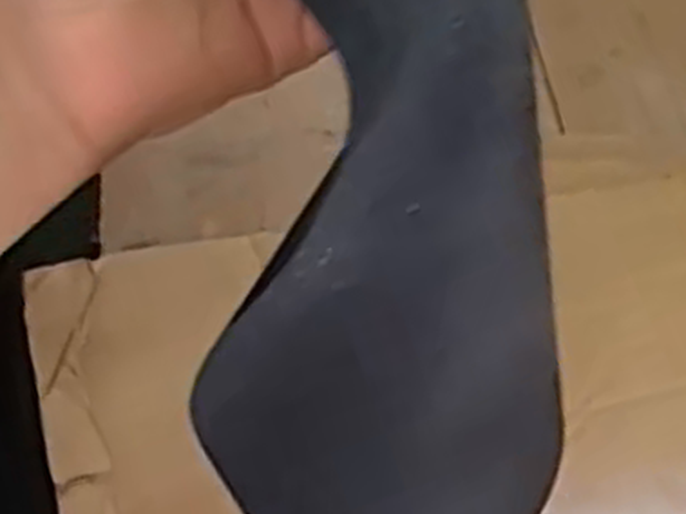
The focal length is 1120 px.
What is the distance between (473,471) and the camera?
0.392 m

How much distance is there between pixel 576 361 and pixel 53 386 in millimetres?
330

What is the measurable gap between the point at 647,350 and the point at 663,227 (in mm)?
106

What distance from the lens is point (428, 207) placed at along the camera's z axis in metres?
0.338

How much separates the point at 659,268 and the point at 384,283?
49.3 centimetres

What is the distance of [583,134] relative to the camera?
2.920ft

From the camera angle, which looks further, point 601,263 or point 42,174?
point 601,263

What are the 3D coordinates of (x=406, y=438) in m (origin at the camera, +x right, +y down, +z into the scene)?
(0.022, 0.062, 0.381)

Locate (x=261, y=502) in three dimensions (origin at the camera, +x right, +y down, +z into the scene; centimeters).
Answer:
(-2.6, 8.1, 37.3)

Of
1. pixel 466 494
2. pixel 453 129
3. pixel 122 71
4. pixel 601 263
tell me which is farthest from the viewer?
pixel 601 263

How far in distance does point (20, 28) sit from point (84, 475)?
1.412 feet

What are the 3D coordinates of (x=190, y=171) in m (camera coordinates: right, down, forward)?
(-0.108, -0.062, 0.818)

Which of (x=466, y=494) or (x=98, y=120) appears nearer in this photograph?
(x=98, y=120)

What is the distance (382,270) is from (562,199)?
0.466 m

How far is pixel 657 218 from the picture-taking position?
811 mm

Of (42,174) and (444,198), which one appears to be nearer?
(42,174)

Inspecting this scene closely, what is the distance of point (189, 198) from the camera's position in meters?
0.824

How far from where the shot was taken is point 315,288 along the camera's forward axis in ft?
1.120

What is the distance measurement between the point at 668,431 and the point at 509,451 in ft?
1.229

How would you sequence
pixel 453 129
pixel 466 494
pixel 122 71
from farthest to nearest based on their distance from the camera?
pixel 466 494, pixel 453 129, pixel 122 71

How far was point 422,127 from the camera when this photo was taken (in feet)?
1.043

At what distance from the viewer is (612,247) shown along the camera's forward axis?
78.4cm

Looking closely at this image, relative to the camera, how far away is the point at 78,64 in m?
0.286
